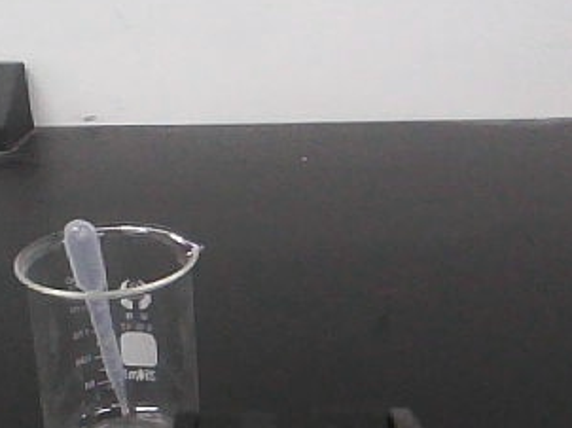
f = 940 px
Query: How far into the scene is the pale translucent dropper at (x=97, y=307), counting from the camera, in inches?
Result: About 14.4 in
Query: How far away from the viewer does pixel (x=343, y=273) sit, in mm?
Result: About 605 mm
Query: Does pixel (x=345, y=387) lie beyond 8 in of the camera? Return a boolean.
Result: True
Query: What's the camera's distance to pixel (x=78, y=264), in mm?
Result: About 424 mm
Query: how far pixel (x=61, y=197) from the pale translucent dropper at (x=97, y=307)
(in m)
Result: About 0.412 m
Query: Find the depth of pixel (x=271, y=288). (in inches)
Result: About 23.1 in
